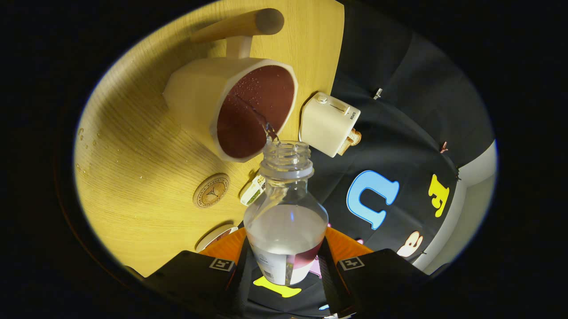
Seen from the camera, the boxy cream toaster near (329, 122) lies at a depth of 0.38 m.
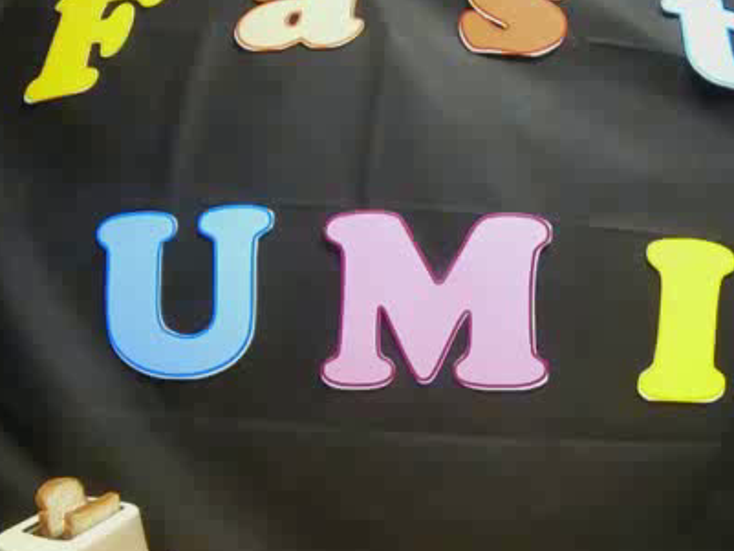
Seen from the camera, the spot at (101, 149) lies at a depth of 1.04 m.
